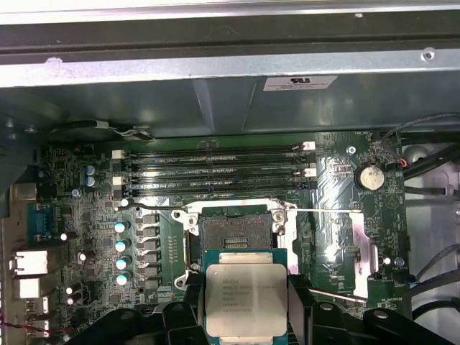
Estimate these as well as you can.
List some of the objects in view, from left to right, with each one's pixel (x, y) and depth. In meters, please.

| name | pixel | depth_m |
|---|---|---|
| cylindrical capacitor | [68, 235] | 0.226 |
| cylindrical capacitor | [77, 287] | 0.227 |
| cylindrical capacitor | [77, 296] | 0.224 |
| cylindrical capacitor | [83, 256] | 0.222 |
| cylindrical capacitor | [90, 170] | 0.228 |
| cylindrical capacitor | [90, 181] | 0.227 |
| green computer motherboard | [115, 203] | 0.236 |
| cylindrical capacitor | [121, 245] | 0.226 |
| cylindrical capacitor | [121, 226] | 0.227 |
| cylindrical capacitor | [123, 261] | 0.225 |
| cylindrical capacitor | [123, 277] | 0.225 |
| metal CPU socket bracket | [284, 214] | 0.230 |
| black cable | [388, 148] | 0.239 |
| black cable | [422, 311] | 0.239 |
| black cable | [427, 191] | 0.254 |
| black cable | [452, 152] | 0.245 |
| black cable | [453, 276] | 0.186 |

